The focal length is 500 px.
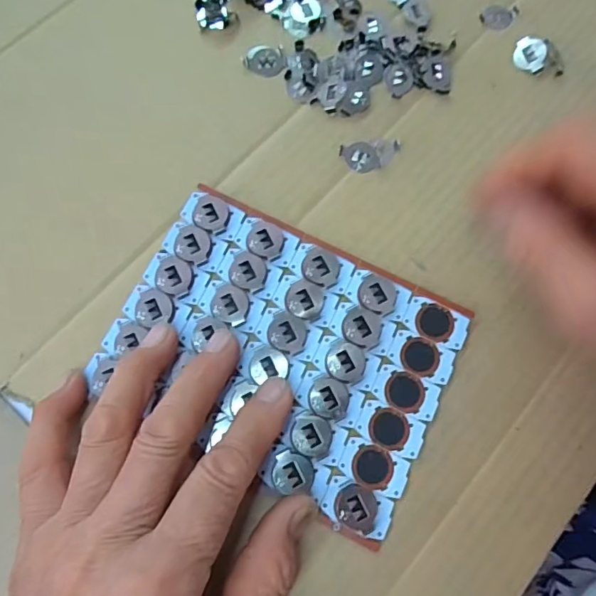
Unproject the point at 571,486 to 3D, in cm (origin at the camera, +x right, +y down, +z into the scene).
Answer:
(12.2, 8.4, 22.3)

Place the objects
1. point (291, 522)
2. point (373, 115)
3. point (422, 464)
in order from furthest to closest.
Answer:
1. point (373, 115)
2. point (422, 464)
3. point (291, 522)

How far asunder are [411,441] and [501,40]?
231mm

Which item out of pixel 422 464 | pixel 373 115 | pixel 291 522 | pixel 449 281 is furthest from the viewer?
pixel 373 115

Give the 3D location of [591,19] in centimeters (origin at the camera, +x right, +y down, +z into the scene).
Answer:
(17.3, -16.4, 29.4)

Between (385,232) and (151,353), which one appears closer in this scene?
(151,353)

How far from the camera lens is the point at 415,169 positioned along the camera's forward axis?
0.863ft

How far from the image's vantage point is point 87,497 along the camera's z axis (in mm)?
178

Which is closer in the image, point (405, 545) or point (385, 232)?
point (405, 545)

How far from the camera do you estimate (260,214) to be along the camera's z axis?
0.249 metres

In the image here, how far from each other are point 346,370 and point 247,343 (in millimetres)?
47

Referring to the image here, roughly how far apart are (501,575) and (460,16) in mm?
291

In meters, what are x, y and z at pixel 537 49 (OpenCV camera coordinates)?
(0.134, -0.139, 0.279)

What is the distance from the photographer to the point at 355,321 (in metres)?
0.233

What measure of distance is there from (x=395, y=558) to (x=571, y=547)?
16.1cm

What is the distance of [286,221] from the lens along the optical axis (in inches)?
9.83

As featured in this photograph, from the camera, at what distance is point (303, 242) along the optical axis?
0.245 m

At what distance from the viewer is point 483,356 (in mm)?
236

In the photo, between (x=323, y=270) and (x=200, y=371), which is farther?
(x=323, y=270)

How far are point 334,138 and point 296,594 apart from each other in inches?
8.55

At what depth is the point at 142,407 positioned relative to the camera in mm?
201

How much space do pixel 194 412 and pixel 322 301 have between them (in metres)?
0.080

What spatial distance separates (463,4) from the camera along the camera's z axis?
0.959 feet
